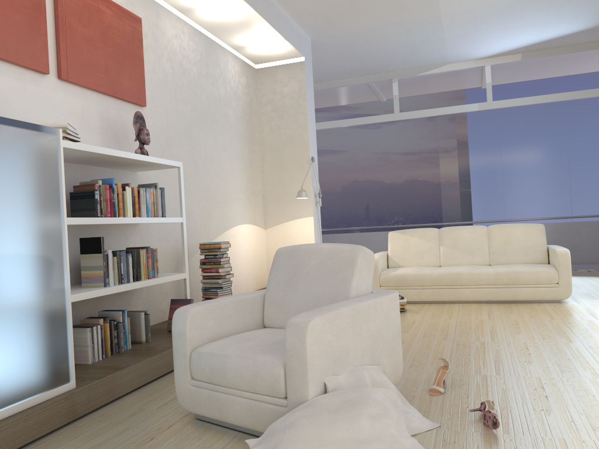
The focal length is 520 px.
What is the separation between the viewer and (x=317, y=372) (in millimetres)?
2218

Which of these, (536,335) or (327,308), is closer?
(327,308)

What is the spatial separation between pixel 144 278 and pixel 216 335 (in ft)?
4.28

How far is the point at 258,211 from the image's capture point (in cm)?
700

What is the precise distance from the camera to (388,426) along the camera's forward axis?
2110 mm

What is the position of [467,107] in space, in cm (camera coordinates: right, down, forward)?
(282, -198, 874)

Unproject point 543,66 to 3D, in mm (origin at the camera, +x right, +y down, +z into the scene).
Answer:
(4207, -2732, 8957)

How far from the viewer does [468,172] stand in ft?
28.8

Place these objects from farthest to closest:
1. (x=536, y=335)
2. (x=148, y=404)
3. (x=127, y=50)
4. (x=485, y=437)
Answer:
(x=127, y=50), (x=536, y=335), (x=148, y=404), (x=485, y=437)

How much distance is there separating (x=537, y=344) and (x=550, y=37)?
572cm

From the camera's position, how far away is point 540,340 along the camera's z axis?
3927 millimetres

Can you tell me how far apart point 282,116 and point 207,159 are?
1730 millimetres

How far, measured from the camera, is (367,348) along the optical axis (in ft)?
8.30

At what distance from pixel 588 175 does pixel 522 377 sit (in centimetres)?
630

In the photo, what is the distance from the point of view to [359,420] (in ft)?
6.78

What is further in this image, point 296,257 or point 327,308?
point 296,257

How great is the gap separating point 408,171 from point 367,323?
1287 centimetres

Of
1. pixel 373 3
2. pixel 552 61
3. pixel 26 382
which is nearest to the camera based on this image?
pixel 26 382

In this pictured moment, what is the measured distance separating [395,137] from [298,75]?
8.33 m

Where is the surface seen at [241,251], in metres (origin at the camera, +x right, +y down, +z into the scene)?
(-0.72, 0.33, 6.41)

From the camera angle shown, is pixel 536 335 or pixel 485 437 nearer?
pixel 485 437

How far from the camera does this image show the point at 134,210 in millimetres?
3833

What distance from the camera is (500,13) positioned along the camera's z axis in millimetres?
6718
